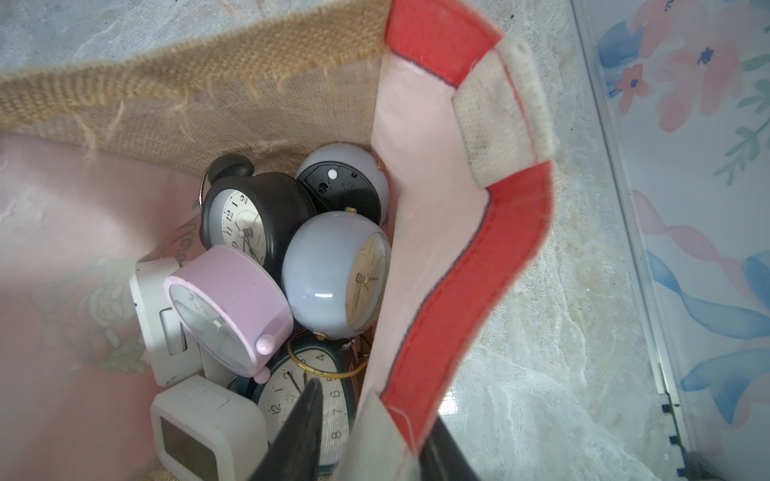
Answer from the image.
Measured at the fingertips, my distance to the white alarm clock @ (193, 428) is 15 centimetres.
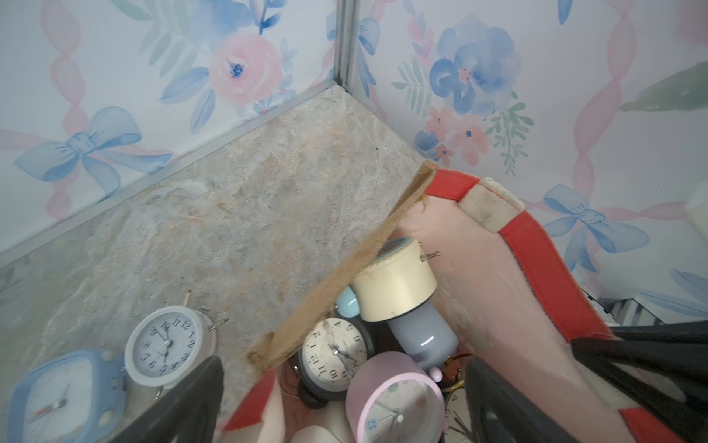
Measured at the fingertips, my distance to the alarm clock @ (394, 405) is 17 centimetres.
